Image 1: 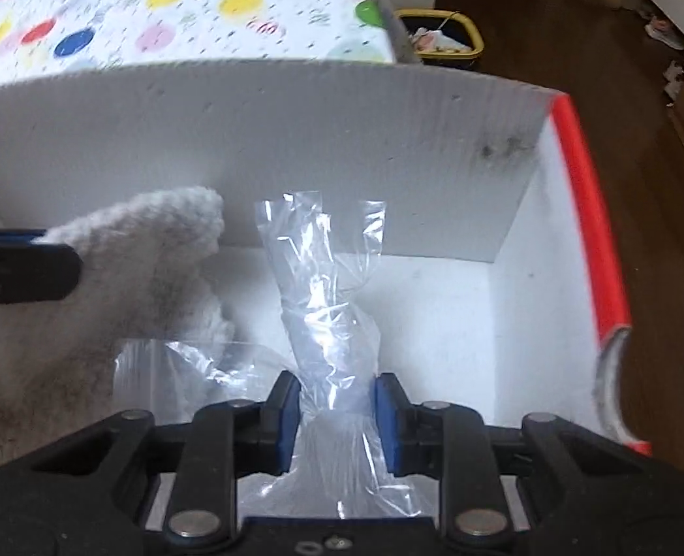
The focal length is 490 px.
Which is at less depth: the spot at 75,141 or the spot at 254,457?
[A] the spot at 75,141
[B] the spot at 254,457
B
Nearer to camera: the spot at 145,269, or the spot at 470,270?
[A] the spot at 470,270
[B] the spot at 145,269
B
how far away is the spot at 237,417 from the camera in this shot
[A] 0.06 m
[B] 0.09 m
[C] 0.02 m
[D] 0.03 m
B
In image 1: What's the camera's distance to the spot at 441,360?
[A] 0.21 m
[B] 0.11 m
A
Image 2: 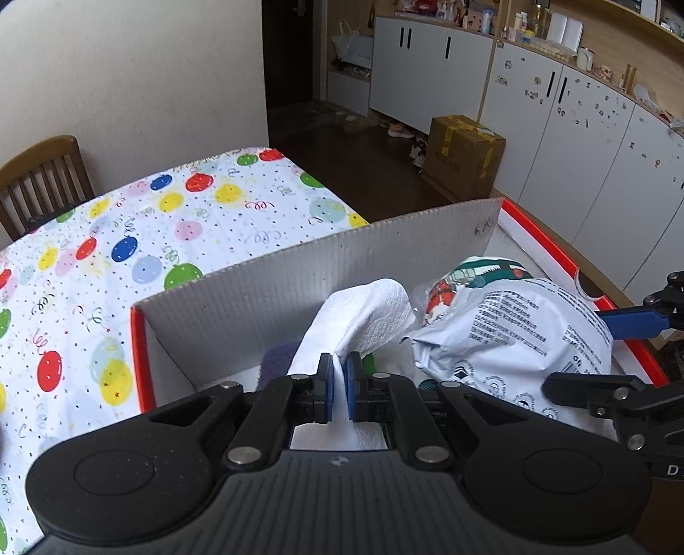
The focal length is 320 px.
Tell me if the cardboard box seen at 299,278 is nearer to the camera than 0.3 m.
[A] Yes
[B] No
A
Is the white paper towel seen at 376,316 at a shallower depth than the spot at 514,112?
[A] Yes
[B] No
A
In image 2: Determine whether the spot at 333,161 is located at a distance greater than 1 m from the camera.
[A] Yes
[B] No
A
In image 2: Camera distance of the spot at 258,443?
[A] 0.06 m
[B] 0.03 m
A
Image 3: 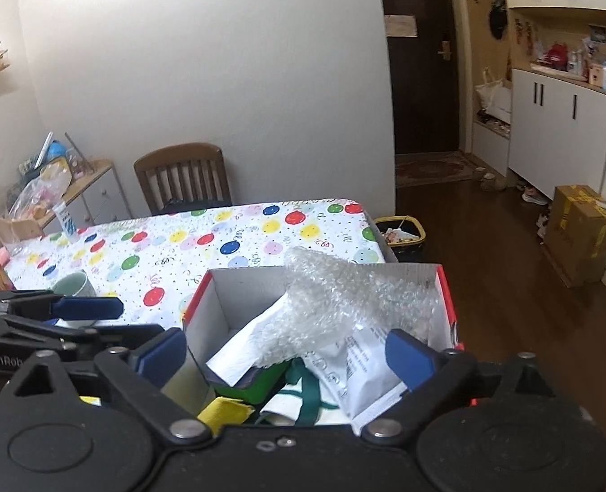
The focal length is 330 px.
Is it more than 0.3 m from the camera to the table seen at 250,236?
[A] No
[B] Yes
B
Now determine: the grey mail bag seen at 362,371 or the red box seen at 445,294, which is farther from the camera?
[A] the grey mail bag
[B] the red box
B
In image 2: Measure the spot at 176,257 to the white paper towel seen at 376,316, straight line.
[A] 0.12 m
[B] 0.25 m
B
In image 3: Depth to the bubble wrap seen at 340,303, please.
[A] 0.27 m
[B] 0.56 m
A
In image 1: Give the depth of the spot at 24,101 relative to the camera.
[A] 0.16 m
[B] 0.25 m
A
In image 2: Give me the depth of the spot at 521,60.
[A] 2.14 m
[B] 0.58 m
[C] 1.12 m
C
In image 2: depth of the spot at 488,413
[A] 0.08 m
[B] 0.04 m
A
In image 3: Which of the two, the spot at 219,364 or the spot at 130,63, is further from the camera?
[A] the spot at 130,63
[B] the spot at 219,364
A
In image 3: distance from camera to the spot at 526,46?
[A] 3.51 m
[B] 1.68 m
B
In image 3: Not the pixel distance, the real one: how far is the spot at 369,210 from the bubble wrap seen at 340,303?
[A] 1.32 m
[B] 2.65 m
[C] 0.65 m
A
